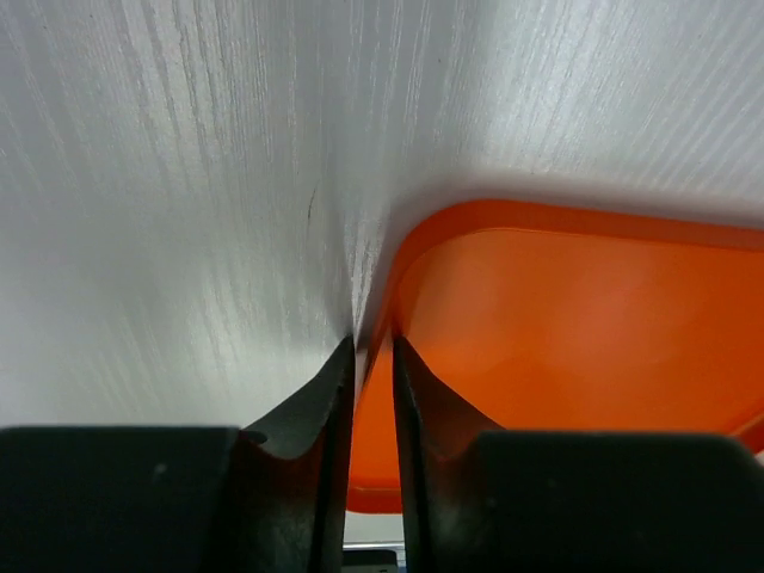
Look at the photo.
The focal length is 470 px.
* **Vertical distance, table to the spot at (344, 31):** 0.0 centimetres
